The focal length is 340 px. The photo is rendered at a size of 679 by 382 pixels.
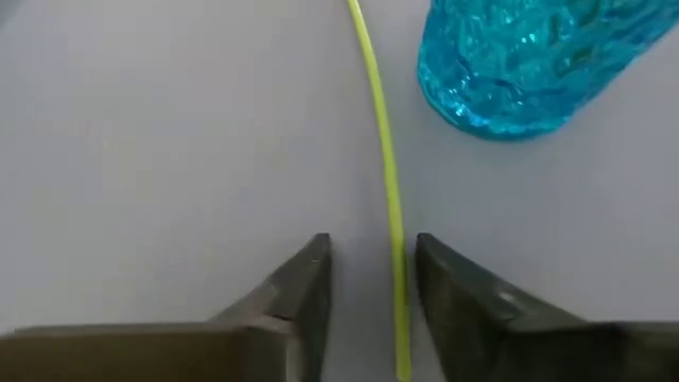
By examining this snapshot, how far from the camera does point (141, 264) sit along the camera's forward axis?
9.9 cm

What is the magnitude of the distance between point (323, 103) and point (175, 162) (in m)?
0.050

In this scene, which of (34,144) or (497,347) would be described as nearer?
(497,347)

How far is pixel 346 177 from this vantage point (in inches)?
4.11

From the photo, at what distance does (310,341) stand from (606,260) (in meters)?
0.085

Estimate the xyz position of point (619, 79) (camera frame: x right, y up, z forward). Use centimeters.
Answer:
(9.0, 3.8, 11.1)

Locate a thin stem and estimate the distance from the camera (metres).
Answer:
(390, 181), 0.106 metres

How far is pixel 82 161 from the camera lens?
10.8cm

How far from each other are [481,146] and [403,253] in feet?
0.133

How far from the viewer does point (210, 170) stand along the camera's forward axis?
0.348 ft

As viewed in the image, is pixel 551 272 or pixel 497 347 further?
pixel 551 272

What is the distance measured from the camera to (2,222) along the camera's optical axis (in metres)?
0.103

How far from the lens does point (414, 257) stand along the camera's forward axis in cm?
10.1

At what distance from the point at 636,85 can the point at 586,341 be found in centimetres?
10.8

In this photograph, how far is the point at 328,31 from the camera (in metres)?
0.117

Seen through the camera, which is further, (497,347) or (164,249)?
(164,249)

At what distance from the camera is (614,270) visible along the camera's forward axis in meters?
0.095

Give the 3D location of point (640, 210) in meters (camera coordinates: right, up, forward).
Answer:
(0.086, -0.005, 0.099)
